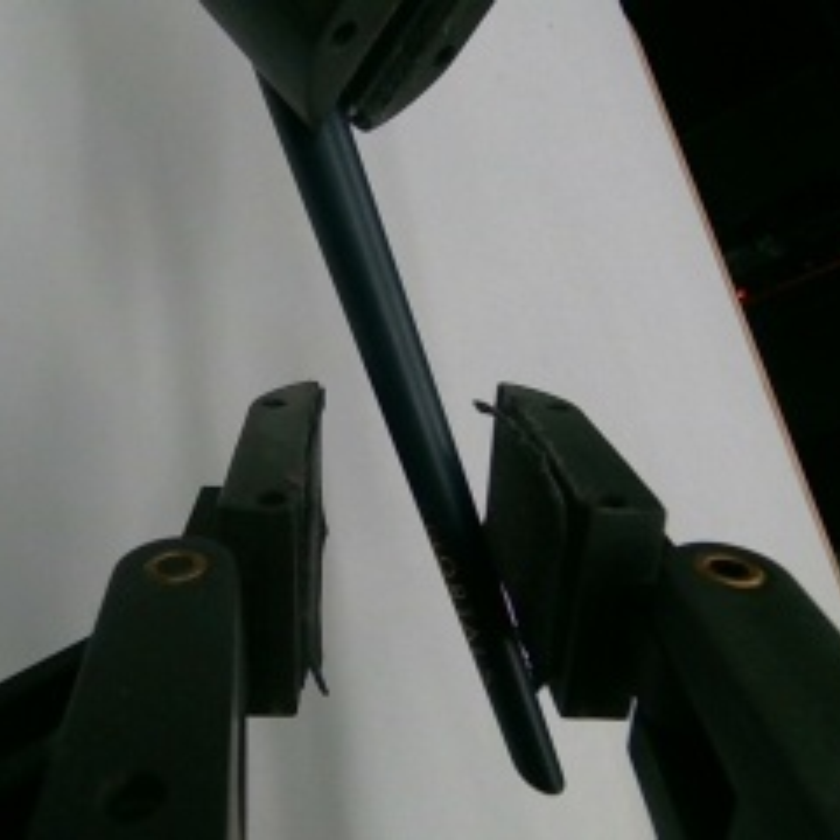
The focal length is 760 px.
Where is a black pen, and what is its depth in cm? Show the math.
Pixel: (320, 148)
Opposite edges: (314, 130), (557, 790)
Span in pixels = √((557 − 314)² + (790 − 130)²) = 703 px
Physical span ≈ 7.9 cm
Depth = focal length × physical span ÷ span in pixels = 760 × 7.9 ÷ 703 = 8.5 cm
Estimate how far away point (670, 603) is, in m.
0.06
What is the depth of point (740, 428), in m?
0.38
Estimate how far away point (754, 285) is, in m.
1.91
